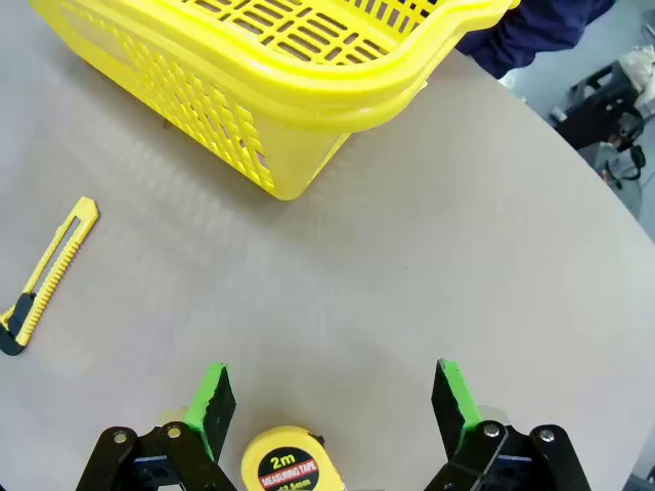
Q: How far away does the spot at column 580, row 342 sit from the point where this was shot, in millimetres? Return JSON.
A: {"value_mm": 280}
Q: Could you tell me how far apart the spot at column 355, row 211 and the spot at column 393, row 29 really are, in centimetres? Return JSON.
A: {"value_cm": 17.6}
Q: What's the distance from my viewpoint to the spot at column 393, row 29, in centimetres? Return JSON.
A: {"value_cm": 28.8}
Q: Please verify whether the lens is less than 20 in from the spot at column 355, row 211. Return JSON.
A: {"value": true}
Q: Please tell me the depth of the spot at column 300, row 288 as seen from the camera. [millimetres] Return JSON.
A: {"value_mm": 256}
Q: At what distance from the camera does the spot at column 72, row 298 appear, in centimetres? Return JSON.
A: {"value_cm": 23.0}
